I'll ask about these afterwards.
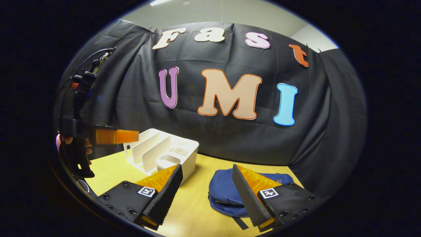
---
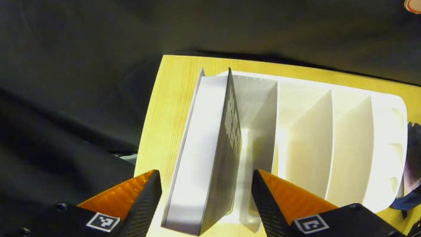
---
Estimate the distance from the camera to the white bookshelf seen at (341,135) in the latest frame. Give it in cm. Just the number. 27.4
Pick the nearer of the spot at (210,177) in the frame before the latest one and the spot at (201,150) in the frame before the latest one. spot at (210,177) in the frame before the latest one
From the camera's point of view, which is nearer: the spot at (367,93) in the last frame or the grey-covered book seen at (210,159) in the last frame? grey-covered book seen at (210,159) in the last frame
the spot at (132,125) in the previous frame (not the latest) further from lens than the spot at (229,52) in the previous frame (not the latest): Yes
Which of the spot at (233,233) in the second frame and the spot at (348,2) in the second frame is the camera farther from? spot at (233,233) in the second frame
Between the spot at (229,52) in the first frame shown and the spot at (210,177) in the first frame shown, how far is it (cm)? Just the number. 82.1
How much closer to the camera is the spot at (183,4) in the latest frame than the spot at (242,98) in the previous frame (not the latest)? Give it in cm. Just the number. 33.3
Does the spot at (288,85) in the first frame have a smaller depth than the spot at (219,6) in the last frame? No
